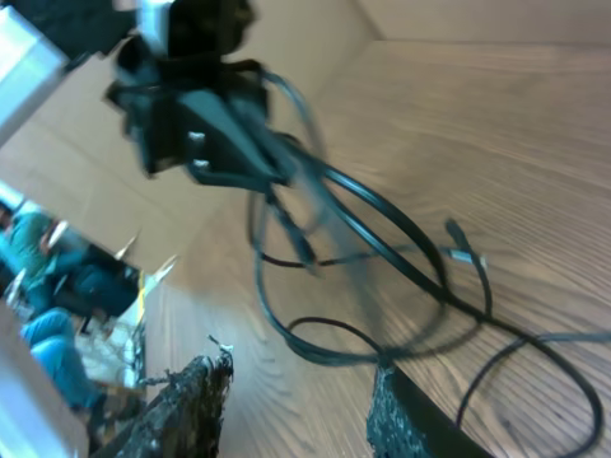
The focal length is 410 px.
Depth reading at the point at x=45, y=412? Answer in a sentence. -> The point at x=45, y=412 appears at a camera distance of 38.6 centimetres.
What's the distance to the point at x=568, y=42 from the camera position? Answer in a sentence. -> Seen from the camera, the point at x=568, y=42 lies at a depth of 50.3 centimetres.
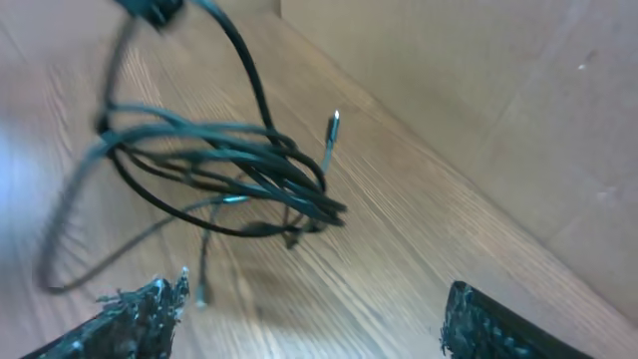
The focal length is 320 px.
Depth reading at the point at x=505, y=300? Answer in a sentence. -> The point at x=505, y=300 appears at a camera distance of 39.5 centimetres.
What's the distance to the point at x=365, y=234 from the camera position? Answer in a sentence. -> Seen from the camera, the point at x=365, y=234 lies at a depth of 44.9 centimetres.
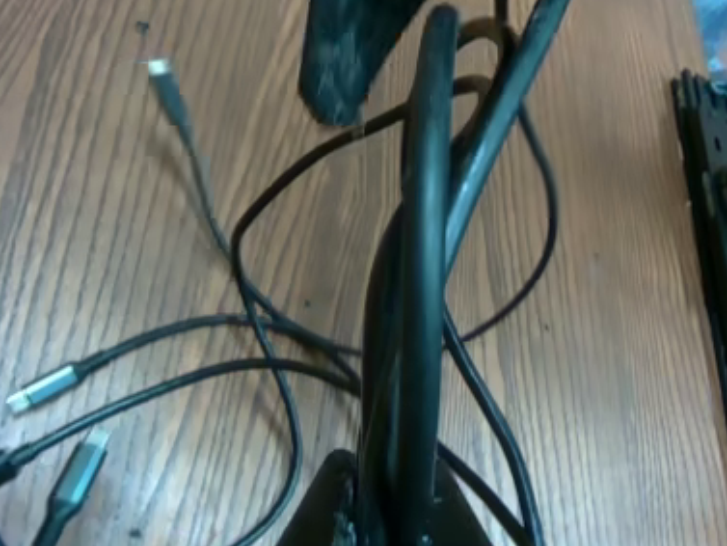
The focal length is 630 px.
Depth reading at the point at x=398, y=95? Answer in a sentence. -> The point at x=398, y=95 appears at a camera distance of 44.1 centimetres.
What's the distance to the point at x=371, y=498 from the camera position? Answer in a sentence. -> Seen from the camera, the point at x=371, y=498 lies at a depth of 8.1 centimetres.
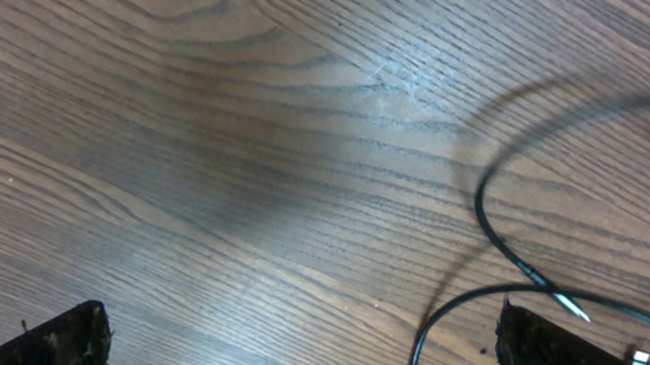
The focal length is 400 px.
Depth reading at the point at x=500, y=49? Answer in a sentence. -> The point at x=500, y=49 appears at a camera distance of 22.0 centimetres.
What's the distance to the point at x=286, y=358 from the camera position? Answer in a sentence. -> Seen from the camera, the point at x=286, y=358 lies at a depth of 26.8 centimetres.
